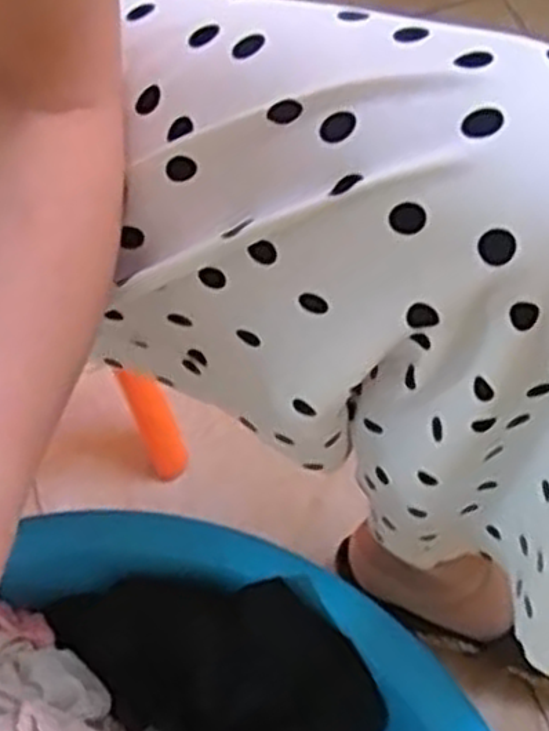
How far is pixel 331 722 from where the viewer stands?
1.894ft

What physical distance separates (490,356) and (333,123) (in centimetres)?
9.7

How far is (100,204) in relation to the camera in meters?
0.35

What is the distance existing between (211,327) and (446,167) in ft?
0.45

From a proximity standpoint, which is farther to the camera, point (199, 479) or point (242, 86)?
point (199, 479)

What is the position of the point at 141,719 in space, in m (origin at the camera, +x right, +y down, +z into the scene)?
(-0.078, 0.207, 0.575)

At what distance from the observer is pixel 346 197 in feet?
1.04

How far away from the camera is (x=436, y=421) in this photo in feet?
1.32

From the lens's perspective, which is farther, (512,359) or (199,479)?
(199,479)

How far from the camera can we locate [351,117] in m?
0.32

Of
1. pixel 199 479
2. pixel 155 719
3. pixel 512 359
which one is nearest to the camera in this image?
pixel 512 359

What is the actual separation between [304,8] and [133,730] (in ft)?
1.37

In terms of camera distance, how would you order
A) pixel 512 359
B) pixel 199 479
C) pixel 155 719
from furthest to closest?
pixel 199 479
pixel 155 719
pixel 512 359

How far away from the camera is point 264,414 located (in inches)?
17.28

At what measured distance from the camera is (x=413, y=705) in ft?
1.75

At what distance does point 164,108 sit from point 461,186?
0.12 meters

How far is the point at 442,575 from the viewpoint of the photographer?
617 mm

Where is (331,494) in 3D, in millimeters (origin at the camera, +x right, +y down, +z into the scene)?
(46, 103, 783)

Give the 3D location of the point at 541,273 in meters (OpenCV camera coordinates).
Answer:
(0.083, -0.029, 0.304)

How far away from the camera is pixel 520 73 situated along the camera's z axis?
306 millimetres

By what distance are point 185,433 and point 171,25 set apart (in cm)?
46.5

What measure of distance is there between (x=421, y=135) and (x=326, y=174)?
0.03m
